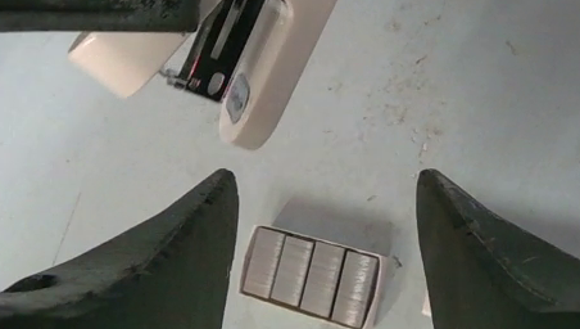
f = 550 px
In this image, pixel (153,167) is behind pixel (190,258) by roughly 0.171m.
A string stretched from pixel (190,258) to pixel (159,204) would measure 0.170m.
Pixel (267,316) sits 0.237m from the camera.
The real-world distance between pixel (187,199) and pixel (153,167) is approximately 0.157m.
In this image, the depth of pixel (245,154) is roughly 0.257m.
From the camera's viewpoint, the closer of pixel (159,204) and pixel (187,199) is pixel (187,199).
